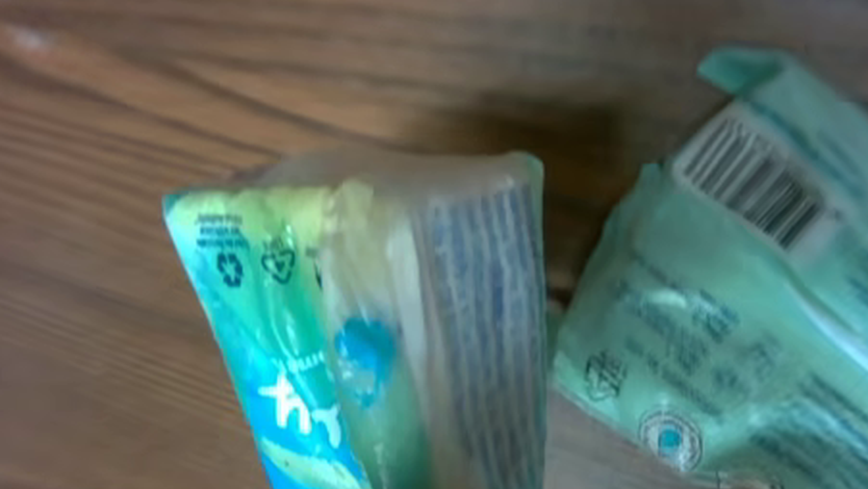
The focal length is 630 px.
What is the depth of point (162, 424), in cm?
20.9
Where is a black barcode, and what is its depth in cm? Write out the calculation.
Pixel: (738, 170)
Endpoints: (702, 142), (811, 222)
Size in pixels = √((811 − 702)² + (222 − 142)²) = 135 px
Real size ≈ 2.3 cm
Distance from the camera = focal length × real size ÷ size in pixels = 630 × 2.3 ÷ 135 = 10.7 cm
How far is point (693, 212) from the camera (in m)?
0.113
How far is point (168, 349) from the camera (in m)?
0.195
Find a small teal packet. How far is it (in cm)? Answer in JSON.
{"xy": [815, 341], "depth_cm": 10.7}
